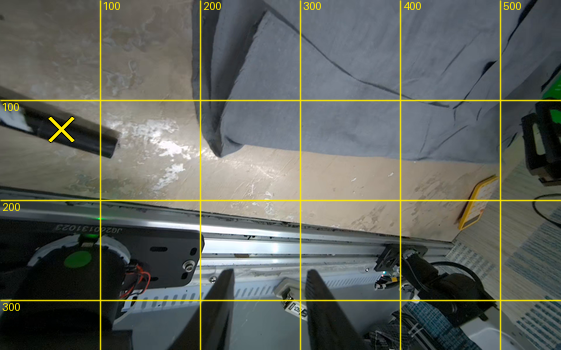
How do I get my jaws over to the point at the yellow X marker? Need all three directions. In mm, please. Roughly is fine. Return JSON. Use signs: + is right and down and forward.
{"right_mm": -133, "down_mm": -52, "forward_mm": 64}
